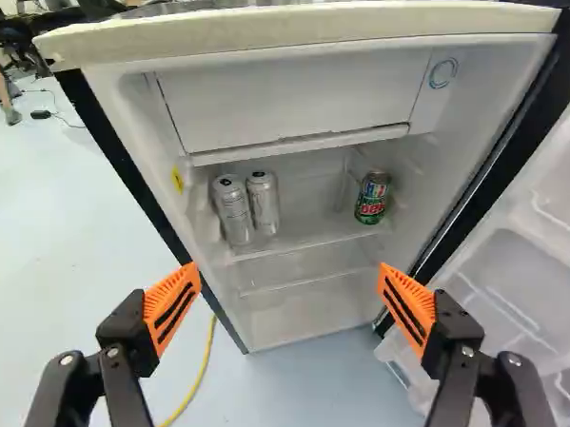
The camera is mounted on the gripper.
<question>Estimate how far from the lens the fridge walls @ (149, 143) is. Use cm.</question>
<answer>Depth: 23.2 centimetres.</answer>
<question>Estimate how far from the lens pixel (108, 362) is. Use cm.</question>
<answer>Depth: 9.8 centimetres.</answer>
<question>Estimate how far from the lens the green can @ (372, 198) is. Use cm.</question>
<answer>Depth: 47.6 centimetres.</answer>
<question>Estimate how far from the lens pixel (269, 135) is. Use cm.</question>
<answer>Depth: 31.4 centimetres.</answer>
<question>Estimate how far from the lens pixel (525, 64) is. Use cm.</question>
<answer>Depth: 22.9 centimetres.</answer>
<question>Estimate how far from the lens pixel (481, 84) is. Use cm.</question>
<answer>Depth: 28.0 centimetres.</answer>
